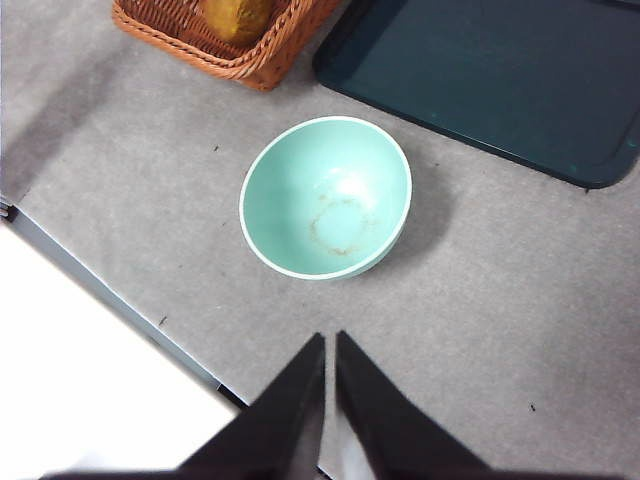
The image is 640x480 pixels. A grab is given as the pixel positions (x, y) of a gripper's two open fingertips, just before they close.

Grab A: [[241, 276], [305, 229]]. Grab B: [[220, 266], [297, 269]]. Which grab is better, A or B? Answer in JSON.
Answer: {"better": "A", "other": "finger_hits_object"}

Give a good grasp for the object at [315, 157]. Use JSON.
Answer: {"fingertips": [[352, 114], [352, 198]]}

